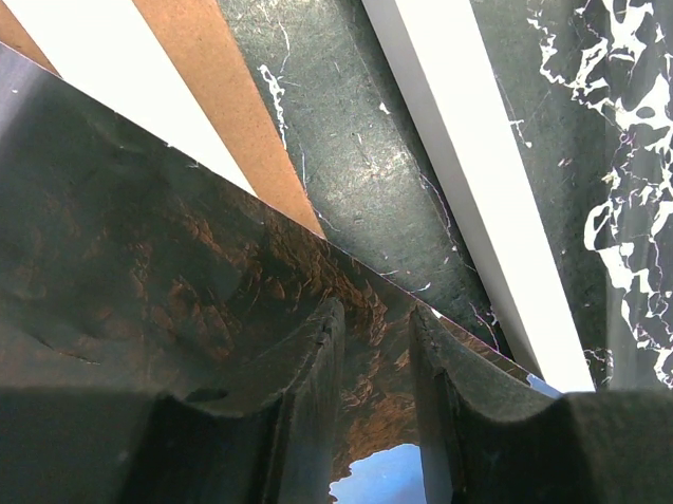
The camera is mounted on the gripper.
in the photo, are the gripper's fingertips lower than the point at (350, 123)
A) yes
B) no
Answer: A
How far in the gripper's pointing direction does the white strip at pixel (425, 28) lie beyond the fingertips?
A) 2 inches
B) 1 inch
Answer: A
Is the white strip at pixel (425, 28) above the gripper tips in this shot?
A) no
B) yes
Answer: B
